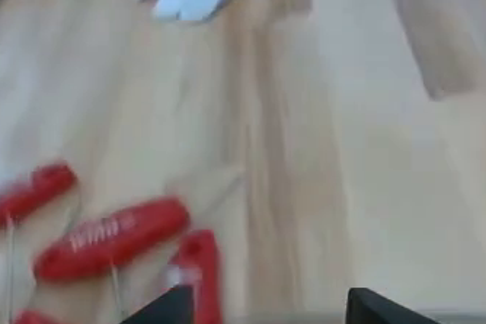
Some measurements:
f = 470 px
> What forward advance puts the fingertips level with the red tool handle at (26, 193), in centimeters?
15 centimeters
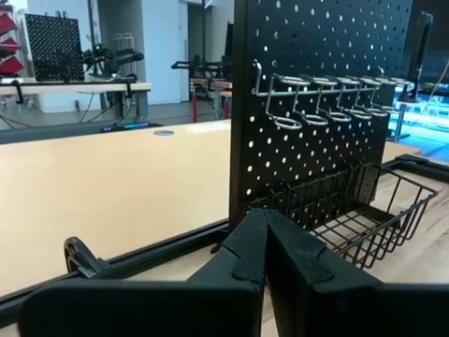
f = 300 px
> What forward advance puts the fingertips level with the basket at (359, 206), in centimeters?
31 centimeters
